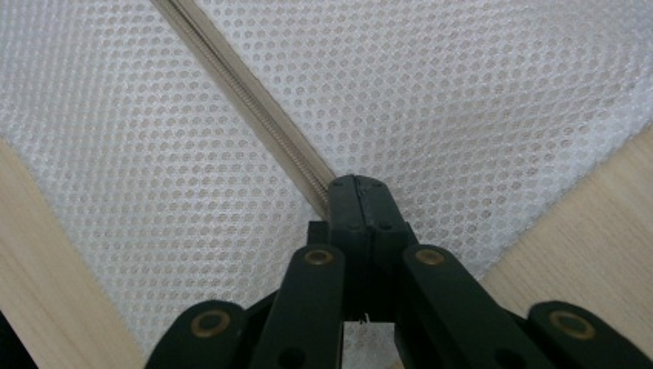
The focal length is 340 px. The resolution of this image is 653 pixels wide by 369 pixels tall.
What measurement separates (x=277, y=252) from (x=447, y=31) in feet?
0.322

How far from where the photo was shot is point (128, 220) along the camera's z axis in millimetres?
122

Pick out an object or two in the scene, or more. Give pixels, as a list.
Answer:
- zipper [247, 99]

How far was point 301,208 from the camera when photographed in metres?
0.108

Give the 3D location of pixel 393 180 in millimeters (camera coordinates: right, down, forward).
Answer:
(23, -2, 111)

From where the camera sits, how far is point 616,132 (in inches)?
4.42

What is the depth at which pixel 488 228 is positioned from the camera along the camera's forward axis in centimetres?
11.3

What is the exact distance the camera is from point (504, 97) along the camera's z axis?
0.116m

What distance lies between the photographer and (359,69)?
0.399ft

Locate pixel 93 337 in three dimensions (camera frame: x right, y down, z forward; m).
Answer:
(-0.085, 0.056, 0.121)

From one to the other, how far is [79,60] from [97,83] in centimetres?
1.2

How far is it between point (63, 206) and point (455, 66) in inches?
6.03

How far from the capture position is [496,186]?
11.3cm

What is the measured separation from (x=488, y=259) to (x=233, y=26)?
0.124m

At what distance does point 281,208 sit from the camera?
0.381 feet
